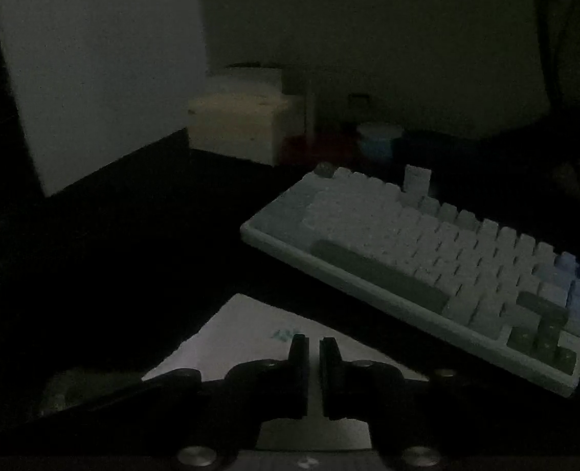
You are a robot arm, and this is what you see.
- From the camera, how far is the dark desk at [132, 239]?
- ~370mm
- Does the pale keyboard at [434, 264] fall at a range of less than 700mm from the camera?
- Yes
- What depth would a depth sensor at the camera report for the spot at [402, 396]?
- ~71mm
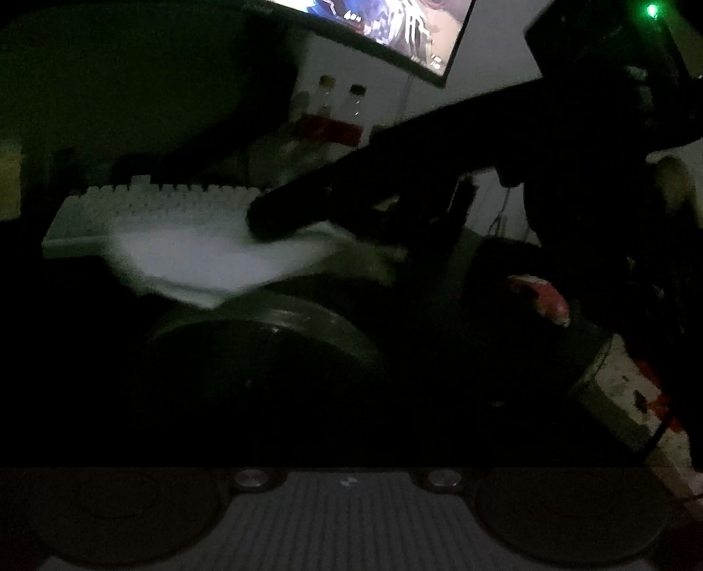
- From the camera, how far is the spot at [120, 130]?
- ~361mm
- Does the spot at [211, 39] fall at a range of less than 900mm from the camera?
- Yes
- What depth would a depth sensor at the camera report for the spot at [173, 76]?
- ~366mm
